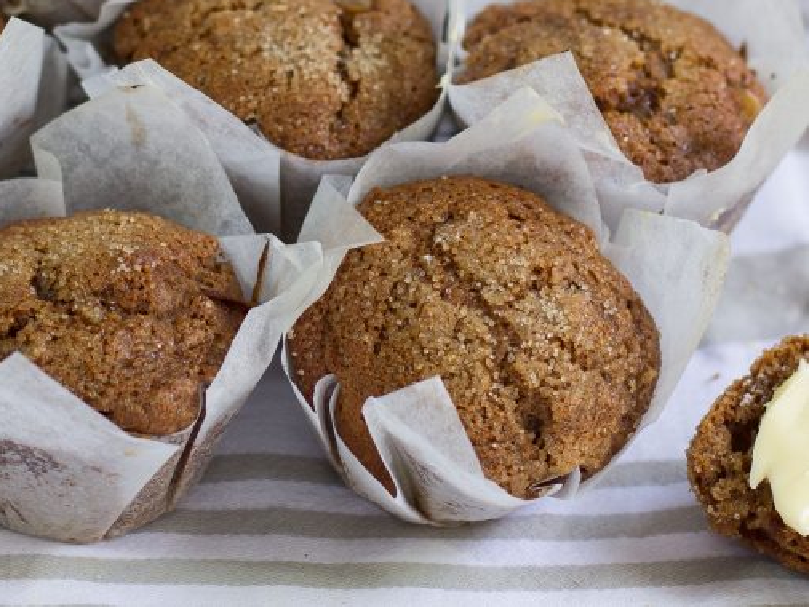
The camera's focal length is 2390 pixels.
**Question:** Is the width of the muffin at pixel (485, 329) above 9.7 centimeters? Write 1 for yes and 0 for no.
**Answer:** 0

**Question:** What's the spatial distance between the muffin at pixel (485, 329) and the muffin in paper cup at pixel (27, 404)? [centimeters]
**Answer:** 9.3 centimeters

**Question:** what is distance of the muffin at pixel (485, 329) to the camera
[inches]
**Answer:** 18.8 inches

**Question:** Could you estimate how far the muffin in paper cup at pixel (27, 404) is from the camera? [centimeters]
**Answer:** 45.3 centimeters

